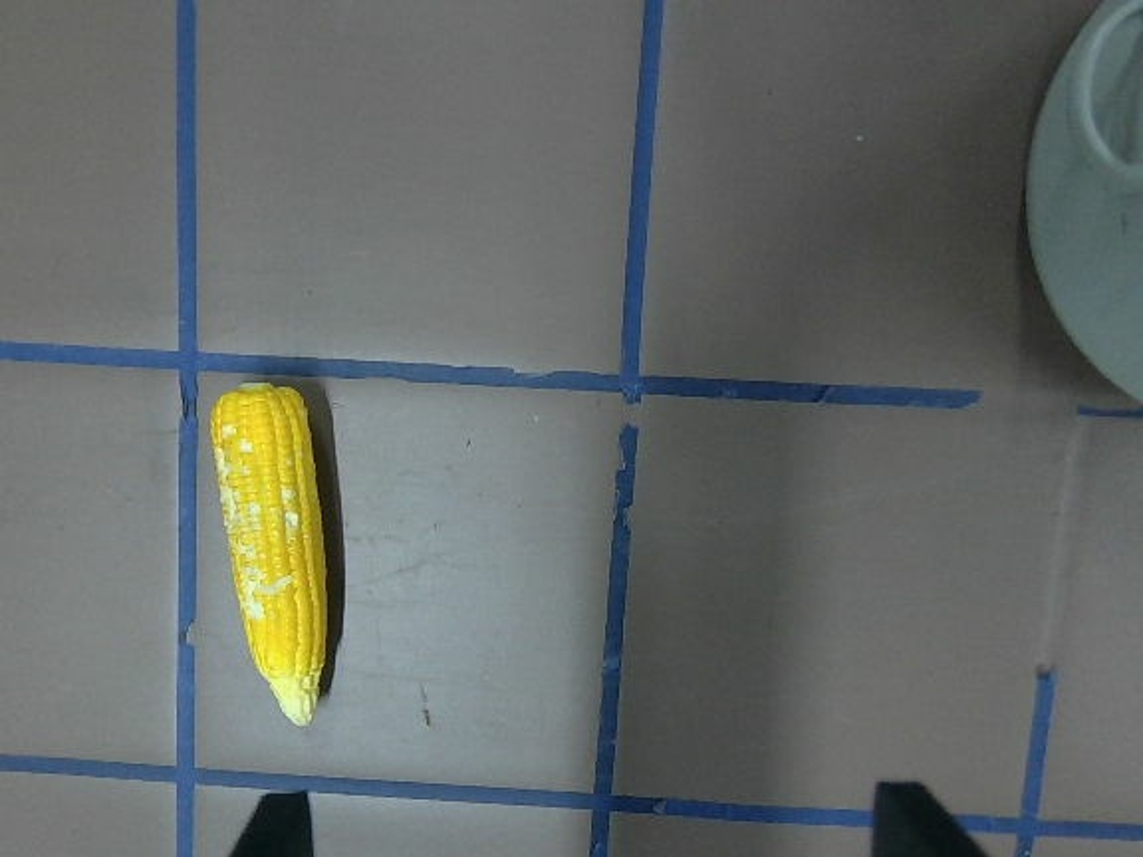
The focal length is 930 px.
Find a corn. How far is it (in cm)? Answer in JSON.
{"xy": [262, 455], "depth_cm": 46.0}
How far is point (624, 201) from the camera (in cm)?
47.1
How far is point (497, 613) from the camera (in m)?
0.51
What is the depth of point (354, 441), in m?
0.50
